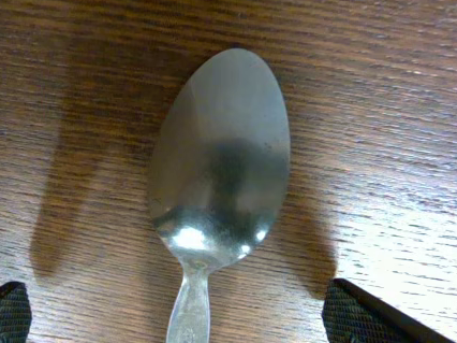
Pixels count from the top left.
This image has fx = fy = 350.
Give the end-effector-frame move to the spoon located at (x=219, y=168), all three parts. Use a full sentence.
The end effector reaches the spoon with its fingertips after moving 0.9 centimetres to the right, 4.4 centimetres up and 1.0 centimetres back.
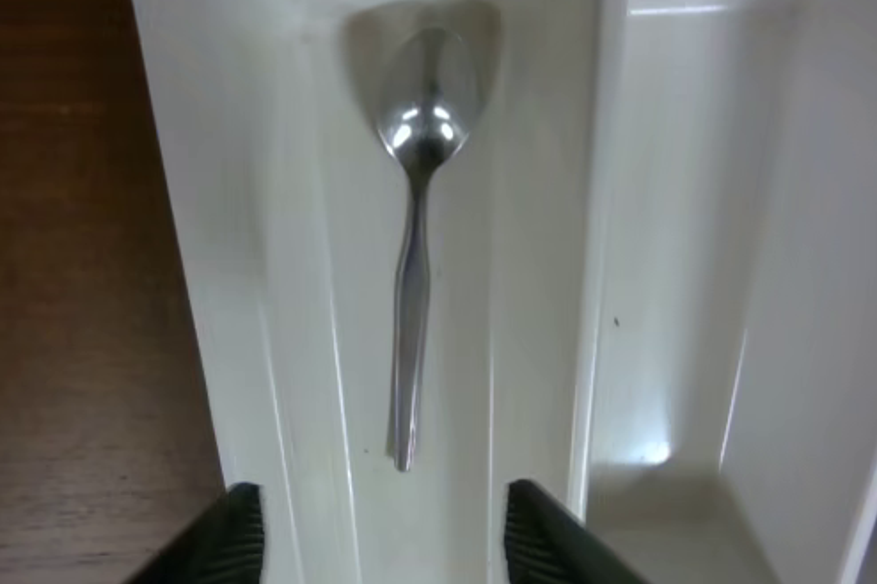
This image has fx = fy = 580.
Give the end-effector-frame move to the spoon, all three parts. Use a full sentence.
The end effector reaches the spoon with its fingertips after moving 1.1 centimetres to the right, 5.6 centimetres up and 8.4 centimetres forward.
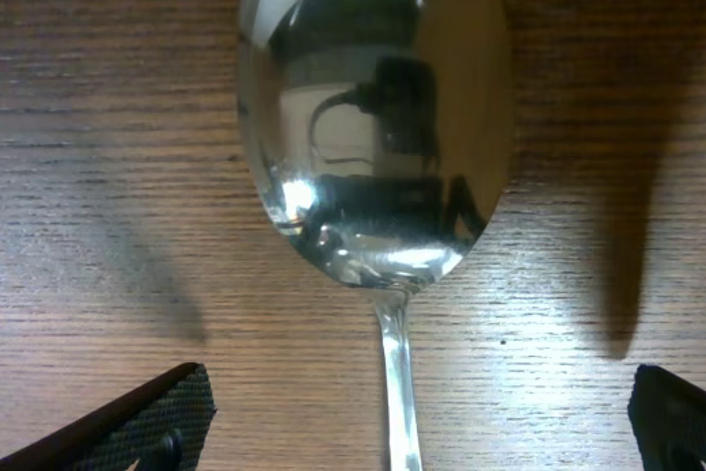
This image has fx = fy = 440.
Give the end-effector-frame move to the spoon, all three parts. Use a full sentence.
The end effector reaches the spoon with its fingertips after moving 0.6 centimetres to the left, 6.1 centimetres up and 0.7 centimetres back.
